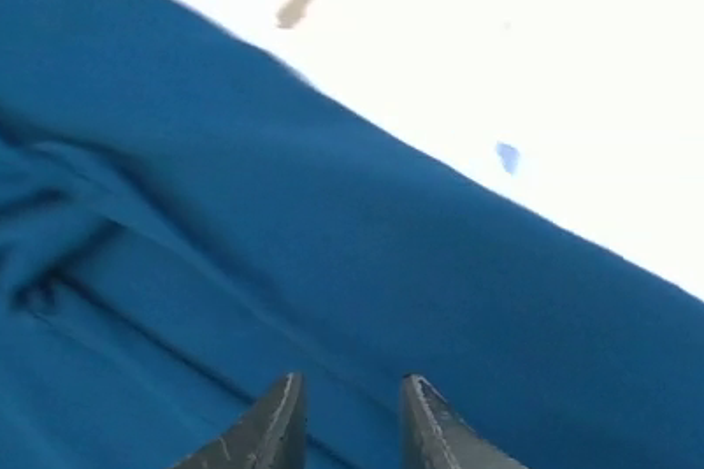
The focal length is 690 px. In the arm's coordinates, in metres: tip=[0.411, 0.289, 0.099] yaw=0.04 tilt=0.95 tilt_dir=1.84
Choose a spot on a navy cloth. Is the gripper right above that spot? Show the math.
Navy cloth: pixel (74, 218)
Spot straight below the gripper: (427, 372)
Gap right in the picture ≈ -0.137 m
Gap up in the picture ≈ 0.058 m
Picture right, in the arm's axes = (cos(yaw), sin(yaw)) = (cos(0.04), sin(0.04)) = (0.999, 0.040)
Picture up, in the arm's axes = (-sin(yaw), cos(yaw)) = (-0.040, 0.999)
Move = gap right × picture right + gap up × picture up = -0.137 × (0.999, 0.040) + 0.058 × (-0.040, 0.999) = (-0.139, 0.052) m
Target = tip + move = (0.411, 0.289) + (-0.139, 0.052) = (0.272, 0.341) m
Distance to move = √((-0.139)² + 0.052²) = 0.148 m
Lined up (within 0.02 m)? 0.148 ≥ 0.02, so no
